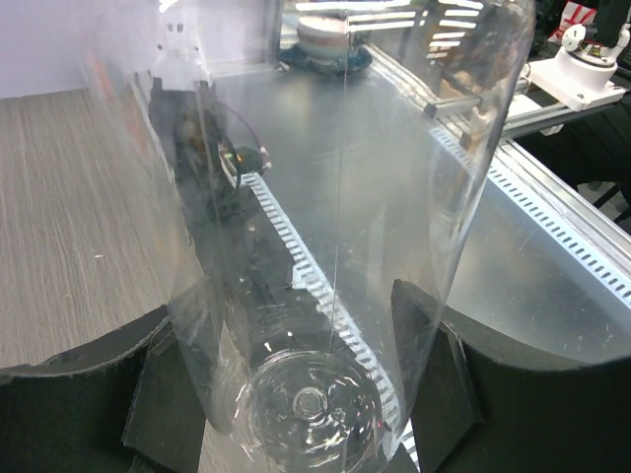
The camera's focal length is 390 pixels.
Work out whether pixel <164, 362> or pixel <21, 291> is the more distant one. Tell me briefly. Comparing pixel <164, 362> with pixel <21, 291>, the object at greater depth is pixel <21, 291>.
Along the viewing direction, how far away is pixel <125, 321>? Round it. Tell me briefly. In camera coordinates, pixel <125, 321> has a depth of 15 inches.
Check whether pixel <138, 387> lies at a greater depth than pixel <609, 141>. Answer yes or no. No.
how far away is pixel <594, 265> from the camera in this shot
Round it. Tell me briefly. Pixel <594, 265> sits 21 inches from the camera.
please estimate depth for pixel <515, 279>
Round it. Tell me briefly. From the viewpoint of this photo, pixel <515, 279> is 19 inches away.
